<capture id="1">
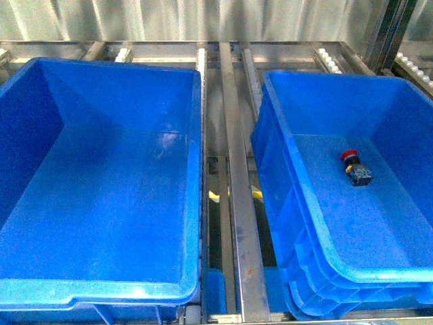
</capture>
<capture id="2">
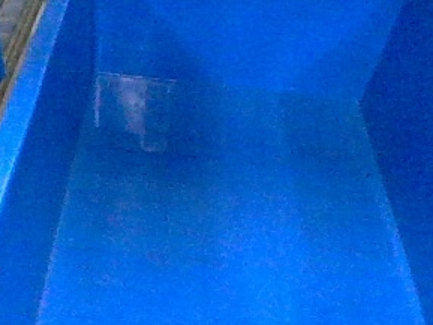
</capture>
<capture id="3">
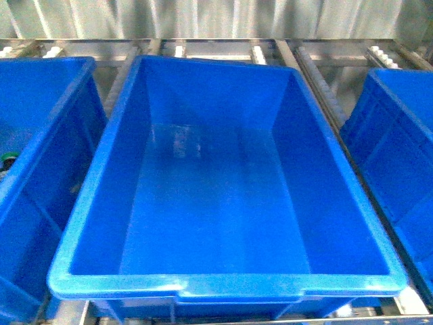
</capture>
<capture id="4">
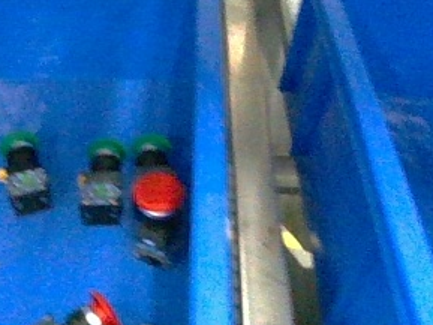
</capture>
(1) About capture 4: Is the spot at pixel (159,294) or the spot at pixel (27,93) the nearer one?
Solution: the spot at pixel (159,294)
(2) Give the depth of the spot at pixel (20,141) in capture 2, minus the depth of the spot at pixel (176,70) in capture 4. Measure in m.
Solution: -0.308m
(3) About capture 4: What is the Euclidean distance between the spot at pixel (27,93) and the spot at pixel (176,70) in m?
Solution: about 0.167m
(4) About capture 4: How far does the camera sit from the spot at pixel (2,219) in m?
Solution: about 0.513m
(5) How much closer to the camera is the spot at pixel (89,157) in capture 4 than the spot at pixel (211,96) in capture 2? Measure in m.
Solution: 0.103m
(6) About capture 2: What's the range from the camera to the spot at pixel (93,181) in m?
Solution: about 0.558m
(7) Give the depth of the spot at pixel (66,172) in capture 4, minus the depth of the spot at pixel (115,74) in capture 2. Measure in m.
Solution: -0.120m
